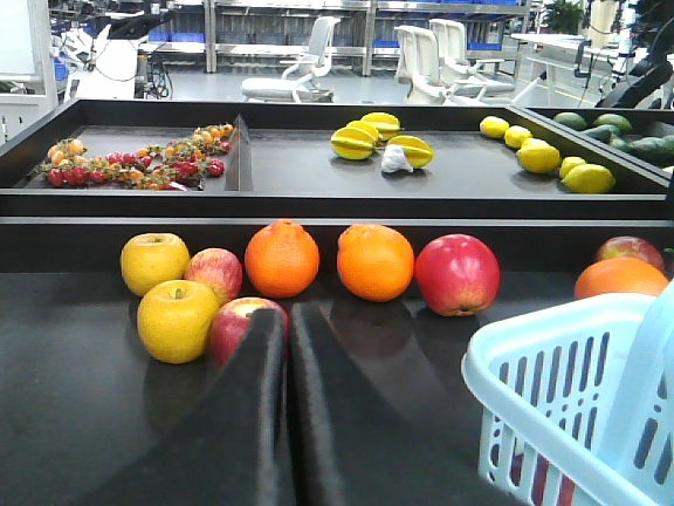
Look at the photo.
[request] Does the width of the round dark-red apple fall short of 20 centimeters? (yes/no)
[reply] yes
[request] Compared to the basket at (x=569, y=377), does the round dark-red apple lie to the left or the right in this wrist-camera image?
[reply] left
[request] Which way, closer to the camera or farther from it, must the round dark-red apple be carried to arrive at the basket at (x=569, y=377)?
[reply] closer
[request] Should the basket at (x=569, y=377) go down or up in the frame in order to reach the round dark-red apple?
[reply] up
